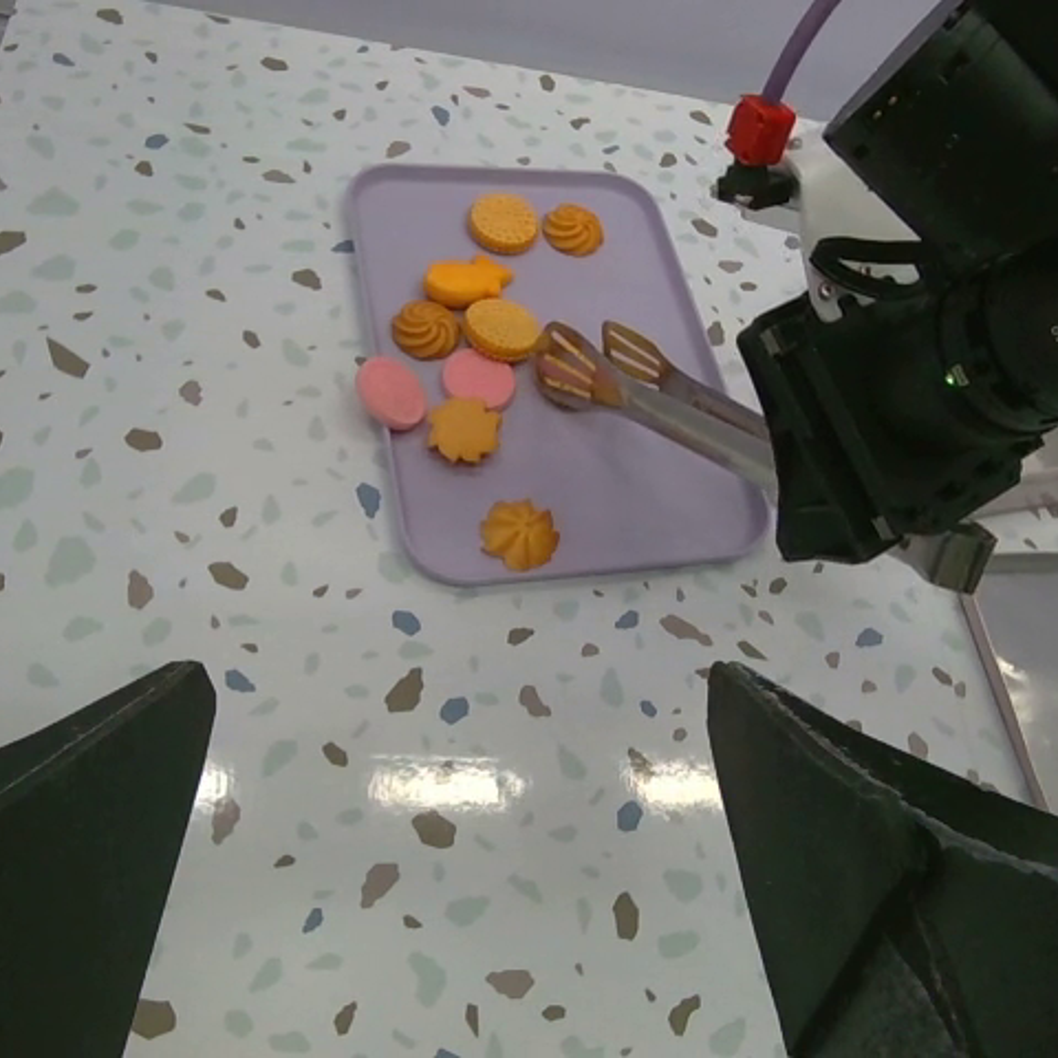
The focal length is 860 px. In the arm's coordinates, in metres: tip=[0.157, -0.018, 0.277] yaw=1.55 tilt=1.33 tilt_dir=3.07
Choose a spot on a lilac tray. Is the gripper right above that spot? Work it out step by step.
Lilac tray: at (633, 501)
Where the gripper would land: (360, 869)
Gap right in the picture ≈ 0.144 m
Gap up in the picture ≈ 0.205 m
Picture right, in the arm's axes = (cos(yaw), sin(yaw)) = (cos(1.55), sin(1.55)) = (0.021, 1.000)
Picture up, in the arm's axes = (-sin(yaw), cos(yaw)) = (-1.000, 0.021)
Move = gap right · picture right + gap up · picture up = 0.144 · (0.021, 1.000) + 0.205 · (-1.000, 0.021) = (-0.202, 0.148) m
Goal = tip + move = (0.157, -0.018) + (-0.202, 0.148) = (-0.045, 0.130) m
Length of the move = √((-0.202)² + 0.148²) = 0.250 m
Lined up (within 0.02 m)? 0.250 ≥ 0.02, so no
